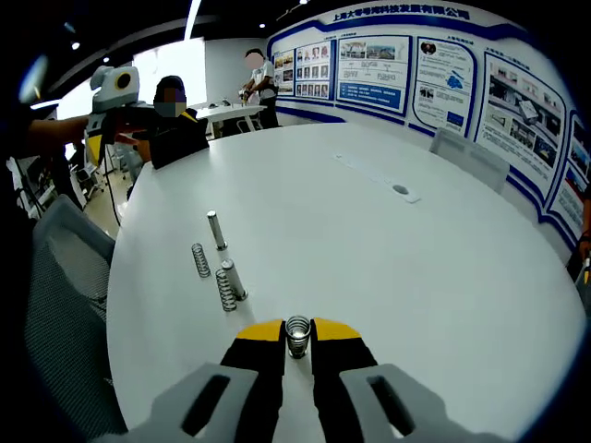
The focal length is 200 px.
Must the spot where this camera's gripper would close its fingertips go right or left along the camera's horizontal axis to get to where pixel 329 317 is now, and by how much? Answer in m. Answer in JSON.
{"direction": "right", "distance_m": 0.027}

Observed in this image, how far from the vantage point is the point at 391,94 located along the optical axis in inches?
66.60

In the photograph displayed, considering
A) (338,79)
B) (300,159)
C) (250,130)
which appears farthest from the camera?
(338,79)

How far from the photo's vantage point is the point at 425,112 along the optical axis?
1.47 meters

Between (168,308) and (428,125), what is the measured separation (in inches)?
92.61

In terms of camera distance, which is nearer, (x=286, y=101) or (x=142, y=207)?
(x=142, y=207)

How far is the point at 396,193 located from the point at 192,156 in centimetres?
64.6

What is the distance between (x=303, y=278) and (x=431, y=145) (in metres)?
0.98

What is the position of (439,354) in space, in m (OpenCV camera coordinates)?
(0.152, 0.137, 0.136)

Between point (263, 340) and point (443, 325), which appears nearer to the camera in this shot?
point (263, 340)

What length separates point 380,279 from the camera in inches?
8.70

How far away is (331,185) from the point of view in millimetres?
401

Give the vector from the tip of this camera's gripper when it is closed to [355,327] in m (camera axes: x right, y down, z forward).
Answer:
(0.053, 0.039, 0.050)

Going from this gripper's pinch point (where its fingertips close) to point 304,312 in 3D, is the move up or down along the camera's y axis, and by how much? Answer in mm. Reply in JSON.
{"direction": "down", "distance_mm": 25}

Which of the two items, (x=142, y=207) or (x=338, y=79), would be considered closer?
(x=142, y=207)

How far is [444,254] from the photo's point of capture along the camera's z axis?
0.25 meters

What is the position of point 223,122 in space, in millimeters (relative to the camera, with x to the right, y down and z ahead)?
(-1053, -1472, 2261)

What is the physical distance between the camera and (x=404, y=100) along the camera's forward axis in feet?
5.26

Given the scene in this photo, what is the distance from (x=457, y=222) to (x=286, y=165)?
1.405ft

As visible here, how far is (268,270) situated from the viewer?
230mm

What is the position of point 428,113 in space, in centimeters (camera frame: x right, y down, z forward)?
(135.8, -120.2, 143.9)

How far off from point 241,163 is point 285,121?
159.23 inches

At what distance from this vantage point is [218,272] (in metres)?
0.22

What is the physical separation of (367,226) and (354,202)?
0.07 m

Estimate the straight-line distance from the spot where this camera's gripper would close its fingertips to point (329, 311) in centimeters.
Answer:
7.5

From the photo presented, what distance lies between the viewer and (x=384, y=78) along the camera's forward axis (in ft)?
5.39

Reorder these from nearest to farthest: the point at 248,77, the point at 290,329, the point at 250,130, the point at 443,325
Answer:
the point at 290,329 < the point at 443,325 < the point at 250,130 < the point at 248,77
